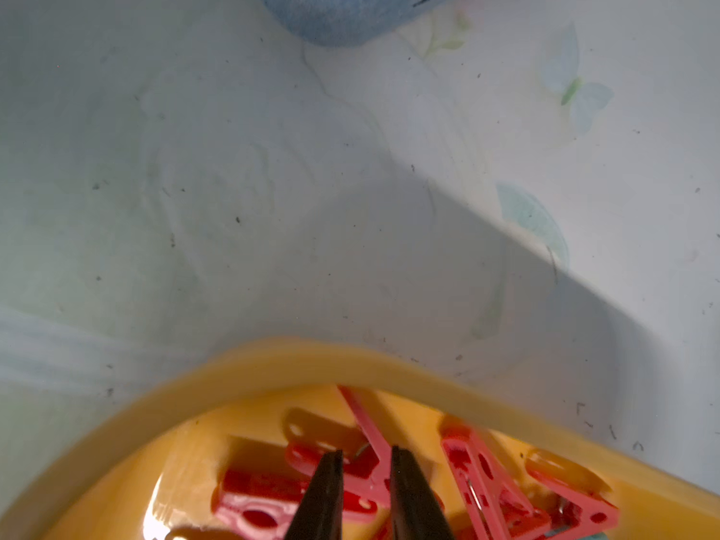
You point straight at the red clothespin located at x=365, y=469 after moving 0 cm to the left and 3 cm down.
Relative to where the gripper currently aims, the shallow yellow-orange plastic tray located at x=131, y=484 lies 7 cm to the left and 1 cm down.
